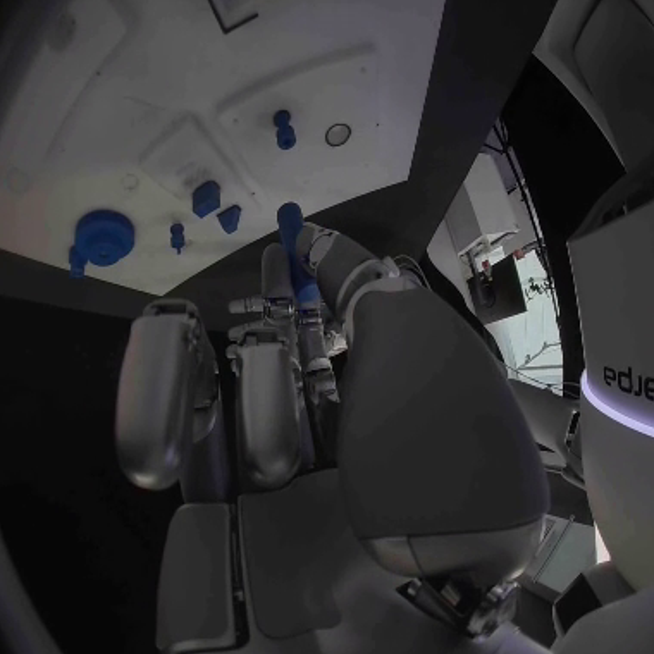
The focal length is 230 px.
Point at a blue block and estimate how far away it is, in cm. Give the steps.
Location: (207, 197)
Endpoints: (206, 181), (206, 214)
Size in the image = 214 - 181 = 33 px
Actual size ~ 2.3 cm
Depth = focal length * actual size / size in the image = 230 * 2.3 / 33 = 16.0 cm
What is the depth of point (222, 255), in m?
0.27
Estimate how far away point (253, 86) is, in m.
0.11
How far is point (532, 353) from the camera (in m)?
3.11
